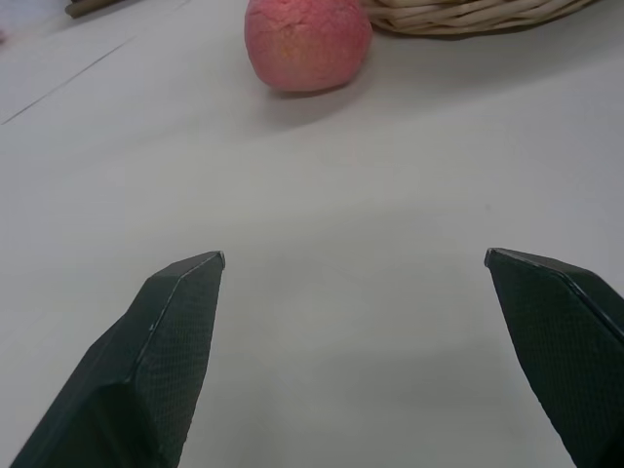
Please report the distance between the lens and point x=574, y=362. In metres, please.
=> I'd estimate 0.068 metres.
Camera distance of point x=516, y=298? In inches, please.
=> About 3.5 inches from the camera.
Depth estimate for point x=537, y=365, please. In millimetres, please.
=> Looks like 78 millimetres.
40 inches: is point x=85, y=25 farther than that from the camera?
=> no
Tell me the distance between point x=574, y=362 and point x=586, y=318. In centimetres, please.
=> Around 0.9 centimetres, point to point.
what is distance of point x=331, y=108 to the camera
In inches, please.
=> It's 8.8 inches away.
